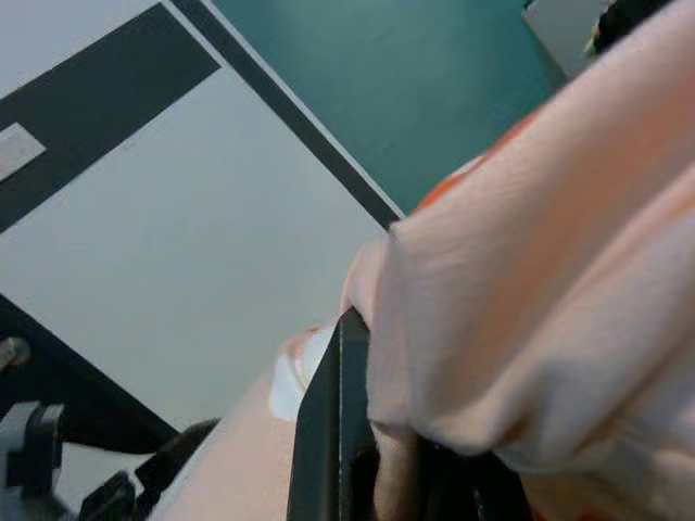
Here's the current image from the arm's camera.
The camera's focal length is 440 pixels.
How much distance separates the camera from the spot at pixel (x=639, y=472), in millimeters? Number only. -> 67
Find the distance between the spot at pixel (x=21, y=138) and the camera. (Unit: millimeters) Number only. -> 911
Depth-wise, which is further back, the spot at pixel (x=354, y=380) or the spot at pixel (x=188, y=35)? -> spot at pixel (x=188, y=35)
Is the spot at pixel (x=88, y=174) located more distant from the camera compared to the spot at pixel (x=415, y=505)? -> yes
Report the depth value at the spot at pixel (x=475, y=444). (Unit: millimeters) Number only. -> 63
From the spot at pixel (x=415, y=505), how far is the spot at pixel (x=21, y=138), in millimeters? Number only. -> 1123
